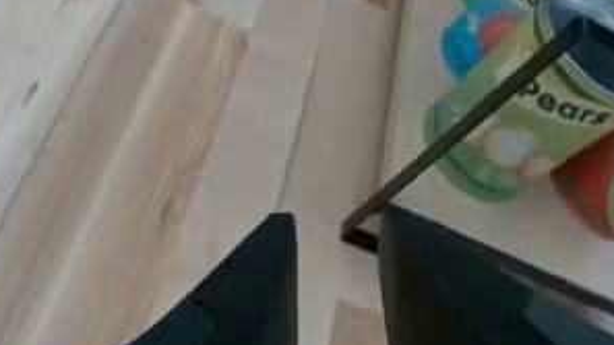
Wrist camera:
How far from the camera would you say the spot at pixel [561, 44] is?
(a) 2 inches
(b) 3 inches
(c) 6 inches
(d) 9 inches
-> d
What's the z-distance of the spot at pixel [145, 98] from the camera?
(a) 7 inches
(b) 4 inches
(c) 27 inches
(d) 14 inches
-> d
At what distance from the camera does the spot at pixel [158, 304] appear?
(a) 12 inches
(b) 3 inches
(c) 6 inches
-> a
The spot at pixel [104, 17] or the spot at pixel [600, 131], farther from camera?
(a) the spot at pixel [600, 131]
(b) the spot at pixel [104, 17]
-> b
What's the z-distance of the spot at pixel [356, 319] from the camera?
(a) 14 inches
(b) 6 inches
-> a
